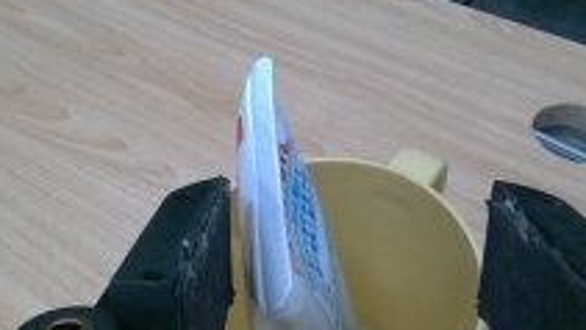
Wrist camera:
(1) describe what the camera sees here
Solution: A white tube-like item with red and blue print stands in a yellow mug on a light wood-grain table, with black gripper fingers on either side.
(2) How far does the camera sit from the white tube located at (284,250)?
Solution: 100 mm.
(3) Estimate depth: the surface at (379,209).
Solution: 196 mm.
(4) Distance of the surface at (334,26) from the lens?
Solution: 421 mm.
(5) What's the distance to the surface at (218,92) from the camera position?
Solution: 377 mm.
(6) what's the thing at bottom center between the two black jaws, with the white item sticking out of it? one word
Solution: Mug
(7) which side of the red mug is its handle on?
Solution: It's yellow, not red; handle's at the upper right.
